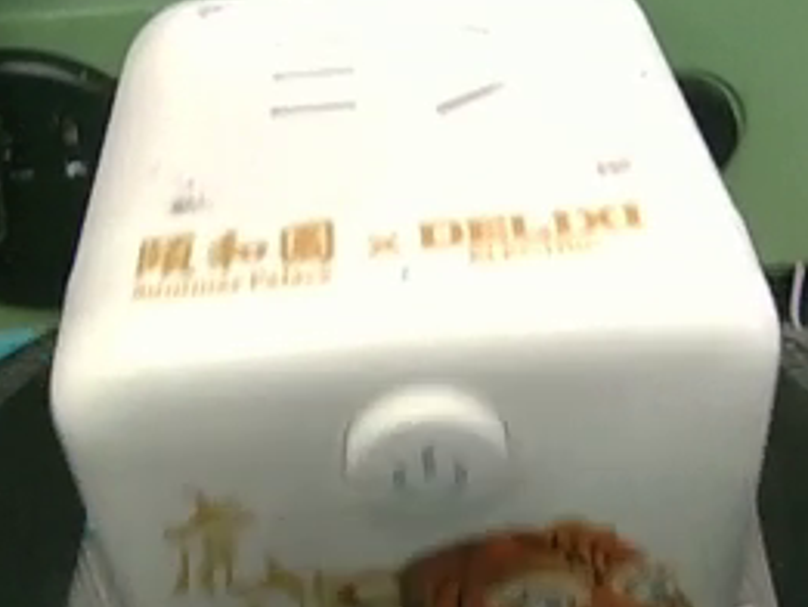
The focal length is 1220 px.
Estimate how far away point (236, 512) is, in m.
0.096
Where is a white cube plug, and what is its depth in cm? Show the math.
Location: (407, 348)
Edge pixels: (49, 389), (776, 316)
Apparent span = √((776 - 49)² + (389 - 316)²) = 731 px
Actual span ≈ 5.4 cm
Distance from the camera = focal length × actual span / apparent span = 1220 × 5.4 / 731 = 9.0 cm
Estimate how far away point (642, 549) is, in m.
0.102
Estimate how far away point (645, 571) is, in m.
0.103
